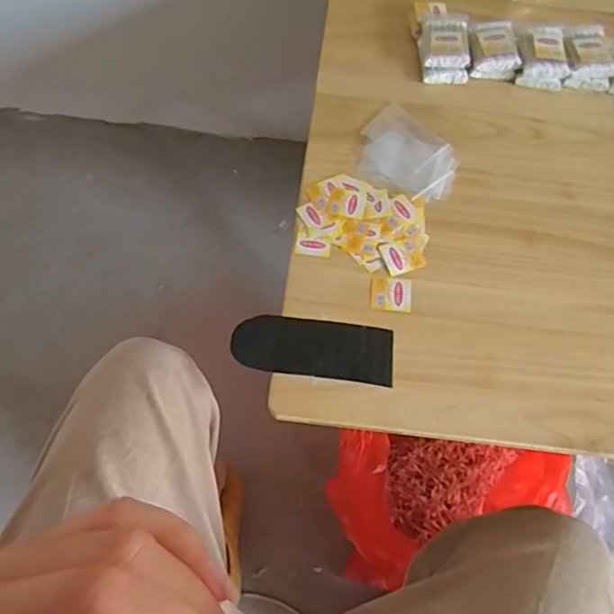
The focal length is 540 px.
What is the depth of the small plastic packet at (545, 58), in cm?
71.0
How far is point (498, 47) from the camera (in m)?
0.70
